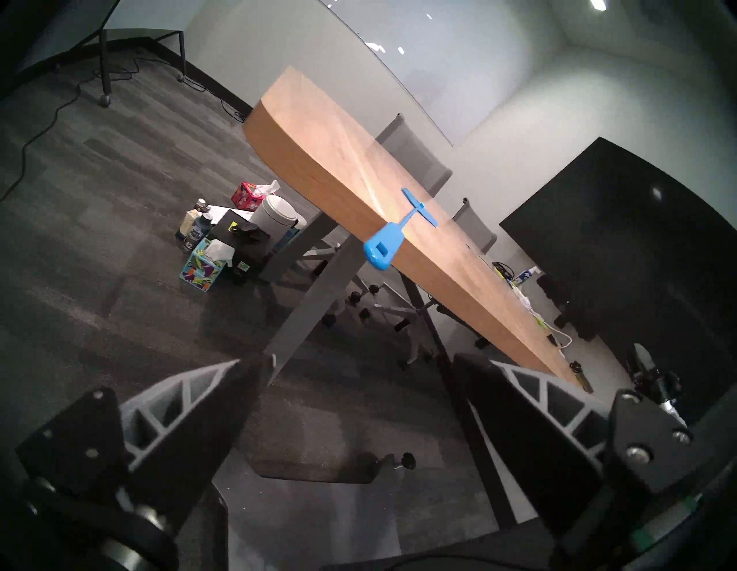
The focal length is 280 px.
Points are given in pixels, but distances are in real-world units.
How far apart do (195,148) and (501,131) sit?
266.0cm

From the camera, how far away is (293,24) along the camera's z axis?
79.04 inches

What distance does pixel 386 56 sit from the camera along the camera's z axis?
7.584 ft

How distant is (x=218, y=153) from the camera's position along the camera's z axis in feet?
5.420

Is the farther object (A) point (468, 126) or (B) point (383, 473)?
(A) point (468, 126)

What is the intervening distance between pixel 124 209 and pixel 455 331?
2036mm

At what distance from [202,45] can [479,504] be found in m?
3.822

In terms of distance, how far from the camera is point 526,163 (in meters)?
2.188

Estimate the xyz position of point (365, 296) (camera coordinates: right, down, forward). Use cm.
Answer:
(-0.6, 8.7, 187.4)

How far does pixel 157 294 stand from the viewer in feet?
2.704

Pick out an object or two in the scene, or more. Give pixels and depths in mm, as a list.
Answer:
- bin (239,235): 1066 mm

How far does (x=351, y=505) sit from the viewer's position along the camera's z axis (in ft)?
2.389

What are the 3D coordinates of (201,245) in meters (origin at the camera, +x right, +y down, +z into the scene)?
(-0.572, -0.131, 0.930)

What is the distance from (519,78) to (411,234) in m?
3.453

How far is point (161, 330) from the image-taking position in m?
0.764

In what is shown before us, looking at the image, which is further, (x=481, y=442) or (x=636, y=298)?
(x=481, y=442)

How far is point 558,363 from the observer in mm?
736

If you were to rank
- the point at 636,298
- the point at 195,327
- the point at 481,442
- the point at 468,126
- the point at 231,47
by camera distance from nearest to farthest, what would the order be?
1. the point at 195,327
2. the point at 636,298
3. the point at 481,442
4. the point at 231,47
5. the point at 468,126
